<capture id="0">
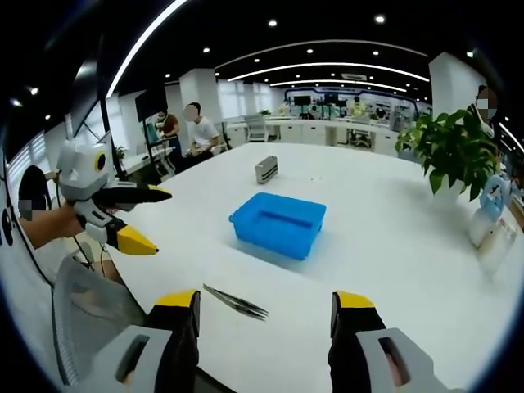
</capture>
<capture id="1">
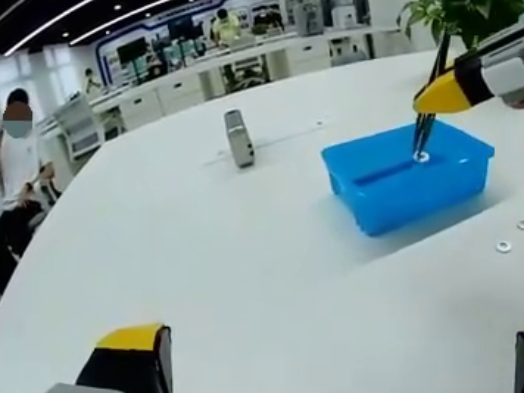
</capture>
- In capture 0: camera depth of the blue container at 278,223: 39.2 cm
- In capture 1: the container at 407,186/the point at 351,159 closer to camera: the container at 407,186
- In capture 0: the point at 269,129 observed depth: 280.6 cm
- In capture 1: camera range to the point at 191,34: 464.4 cm
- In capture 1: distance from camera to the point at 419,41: 236.6 cm
